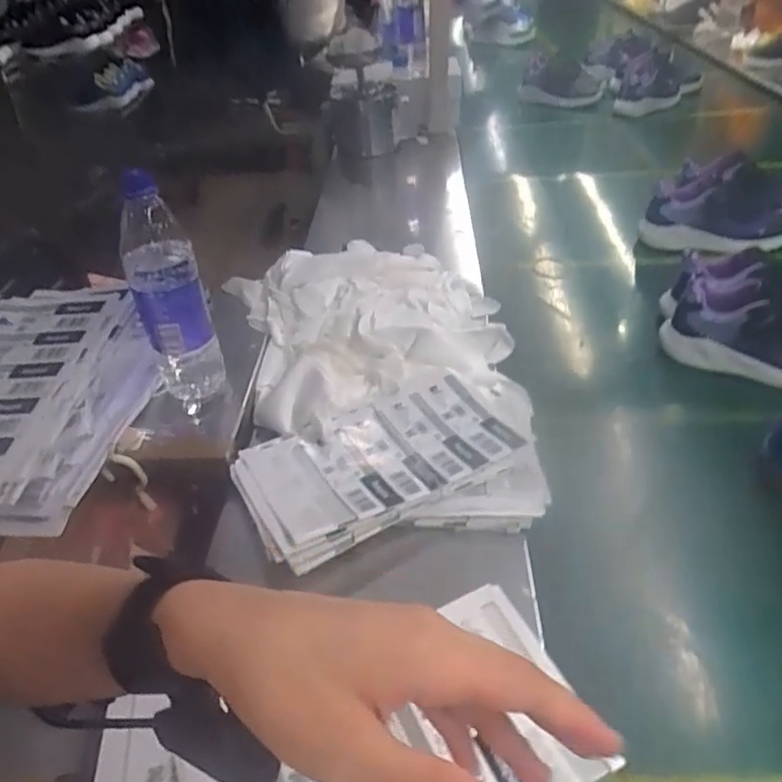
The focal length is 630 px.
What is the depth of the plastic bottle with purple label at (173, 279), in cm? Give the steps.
Edges: (127, 170), (204, 404)
True size ≈ 23.3 cm
Size in the image = sqrt((204 - 127)^2 + (404 - 170)^2) = 246 px
Distance from the camera = focal length * true size / size in the image = 630 * 23.3 / 246 = 59.7 cm
